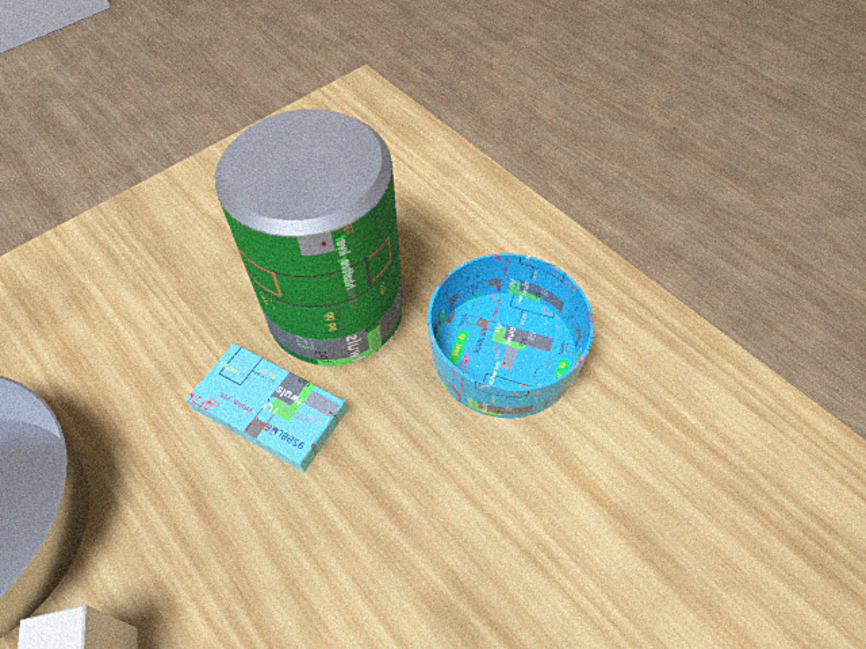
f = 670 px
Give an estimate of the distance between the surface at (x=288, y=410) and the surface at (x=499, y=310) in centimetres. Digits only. 12.4
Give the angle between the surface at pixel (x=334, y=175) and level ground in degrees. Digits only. 0
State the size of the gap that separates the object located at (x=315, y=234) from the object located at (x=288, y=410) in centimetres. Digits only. 1.1
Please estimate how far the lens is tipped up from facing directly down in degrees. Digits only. 33
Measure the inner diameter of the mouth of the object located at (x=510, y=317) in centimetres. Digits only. 7.7
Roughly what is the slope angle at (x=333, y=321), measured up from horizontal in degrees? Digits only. 90
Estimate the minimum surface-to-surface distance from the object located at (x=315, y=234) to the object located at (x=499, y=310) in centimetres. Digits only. 1.8
